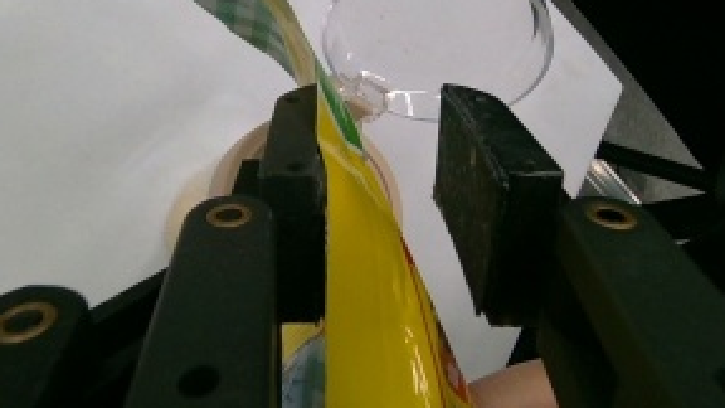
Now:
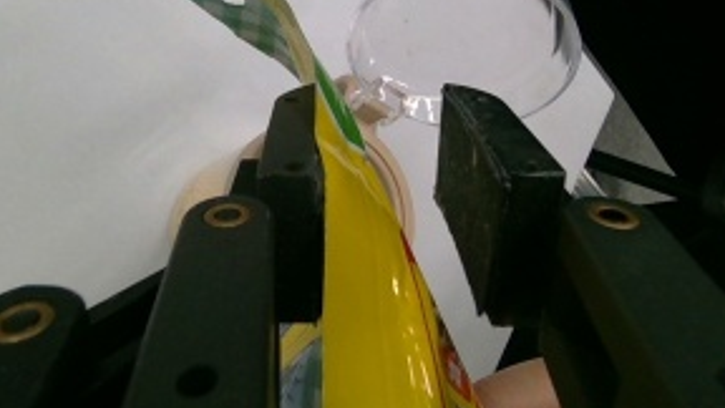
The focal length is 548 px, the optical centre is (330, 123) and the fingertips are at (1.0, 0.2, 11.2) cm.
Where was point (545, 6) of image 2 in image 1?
out of view
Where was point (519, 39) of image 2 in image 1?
[496, 30]
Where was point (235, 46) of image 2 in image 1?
[229, 47]
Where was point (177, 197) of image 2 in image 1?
[174, 200]
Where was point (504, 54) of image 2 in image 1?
[481, 45]
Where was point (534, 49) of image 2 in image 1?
[512, 40]
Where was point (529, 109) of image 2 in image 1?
[511, 100]
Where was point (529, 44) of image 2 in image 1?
[506, 35]
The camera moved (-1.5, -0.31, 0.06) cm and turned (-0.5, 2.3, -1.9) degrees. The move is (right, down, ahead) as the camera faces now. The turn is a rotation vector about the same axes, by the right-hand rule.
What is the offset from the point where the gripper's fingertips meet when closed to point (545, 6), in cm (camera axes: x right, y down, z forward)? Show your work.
Match in image 1: out of view, so can't triangulate
Estimated depth ≈ 17.1 cm
Right of the camera = (x - centre x) × depth / focal length = (545 - 330) × 17.1 / 548 = 6.7 cm
Down from the camera = (y - centre y) × depth / focal length = (6 - 123) × 17.1 / 548 = -3.7 cm
Offset = (right, down, depth) - fingertips = (6.7, -3.7, 17.1) - (1.0, 0.2, 11.2) = (5.7, -3.9, 5.9) cm
Would the fingertips close on that exact spot? no
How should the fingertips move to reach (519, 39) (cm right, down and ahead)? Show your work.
Match in image 1: (496, 30)
Lens distortion: small
Corrected for the turn = (496, 30) rotated by (0.5, -2.3, 1.9) degrees = (476, 31)
Parallax in x = 476 - 519 = -43 px
Pixels from centre = 476 - 330 = 146 px
Depth = (focal length × move right - pixels from centre × move ahead) / parallax = (548 × (-1.5) - 146 × 0.06) / (-43) = (-822 - 8.76) / (-43) = -830.76 / (-43) = 19.3 cm
Right of the camera = (x - centre x) × depth / focal length = (519 - 330) × 19.3 / 548 = 6.7 cm
Down from the camera = (y - centre y) × depth / focal length = (39 - 123) × 19.3 / 548 = -3.0 cm
Offset = (right, down, depth) - fingertips = (6.7, -3.0, 19.3) - (1.0, 0.2, 11.2) = (5.7, -3.2, 8.1) cm
Would the fingertips close on that exact spot? no
